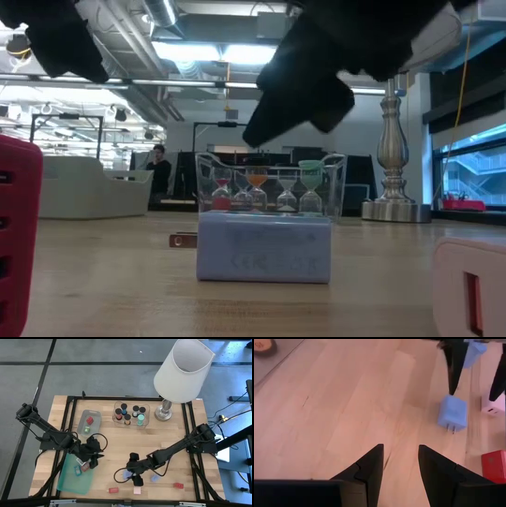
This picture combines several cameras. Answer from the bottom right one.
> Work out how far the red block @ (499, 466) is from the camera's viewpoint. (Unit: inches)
9.4 in
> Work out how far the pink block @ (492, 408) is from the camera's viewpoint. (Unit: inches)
12.1 in
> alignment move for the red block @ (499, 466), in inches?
right 6.7 in, down 3.5 in
